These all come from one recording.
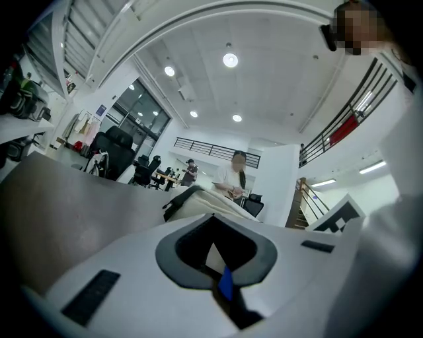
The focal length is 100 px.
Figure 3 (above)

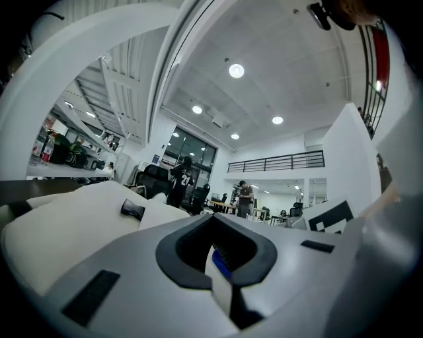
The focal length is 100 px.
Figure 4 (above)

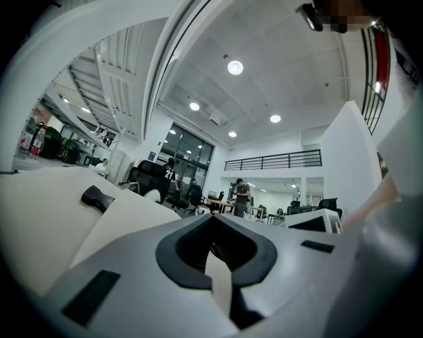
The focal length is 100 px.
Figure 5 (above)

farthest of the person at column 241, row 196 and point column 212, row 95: point column 212, row 95
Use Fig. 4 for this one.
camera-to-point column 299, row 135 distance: 4.45 metres
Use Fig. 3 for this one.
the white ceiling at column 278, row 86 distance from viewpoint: 3.31 metres
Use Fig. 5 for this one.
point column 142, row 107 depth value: 1.90 metres
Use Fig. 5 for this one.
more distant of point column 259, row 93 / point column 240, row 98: point column 240, row 98
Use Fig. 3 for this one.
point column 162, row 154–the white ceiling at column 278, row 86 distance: 7.61 metres
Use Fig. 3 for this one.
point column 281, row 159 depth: 1.83 metres
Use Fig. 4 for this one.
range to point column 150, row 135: 3.98 metres
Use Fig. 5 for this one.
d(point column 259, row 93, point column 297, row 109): 2.22 metres
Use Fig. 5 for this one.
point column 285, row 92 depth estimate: 3.37 metres
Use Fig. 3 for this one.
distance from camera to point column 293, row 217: 1.07 metres
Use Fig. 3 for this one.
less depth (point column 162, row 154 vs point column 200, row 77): point column 200, row 77
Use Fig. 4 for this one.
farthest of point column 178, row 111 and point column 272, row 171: point column 178, row 111
